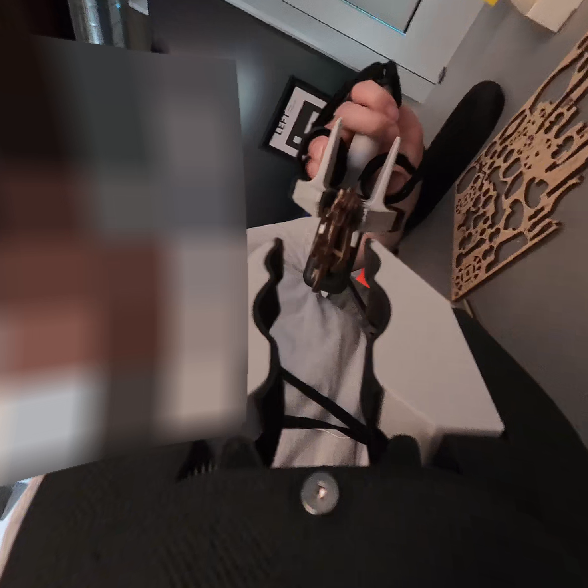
Camera distance of the spot at (424, 44)? A rough figure will do.
=> 2.2 m
Camera distance of the spot at (353, 450)? A rough figure will do.
=> 0.4 m
Camera distance of the spot at (381, 18)? A rough figure will do.
=> 2.2 m
Camera distance of the spot at (307, 68)? A rough figure will do.
=> 1.3 m
Camera distance of the spot at (327, 3)? A rough figure will do.
=> 2.2 m
Camera distance of the spot at (330, 62)? A rough figure will do.
=> 1.3 m
